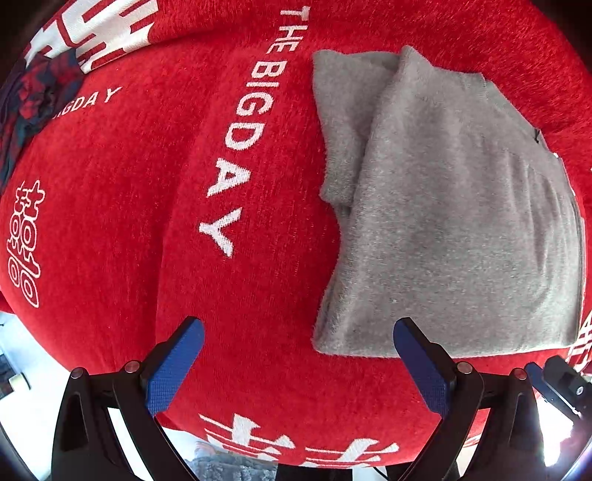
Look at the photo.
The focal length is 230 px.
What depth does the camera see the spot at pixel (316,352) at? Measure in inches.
about 5.7 inches

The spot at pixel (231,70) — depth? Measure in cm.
about 16.8 centimeters

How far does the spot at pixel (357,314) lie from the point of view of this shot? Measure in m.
about 0.127 meters

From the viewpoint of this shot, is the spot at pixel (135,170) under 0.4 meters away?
yep

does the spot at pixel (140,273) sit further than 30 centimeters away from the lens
nope

